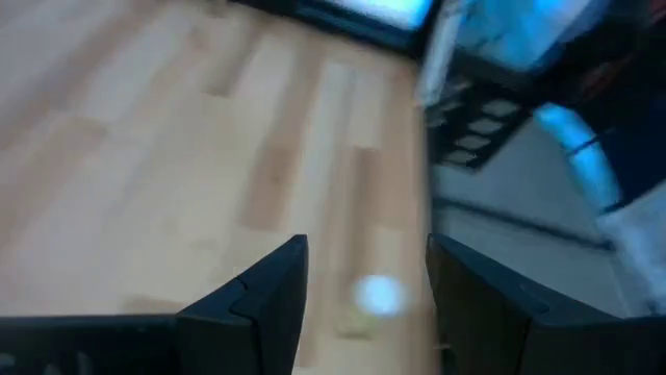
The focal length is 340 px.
* **claw tip to the blurred bottle seen at (x=377, y=297) distance (centimetres):** 11.9
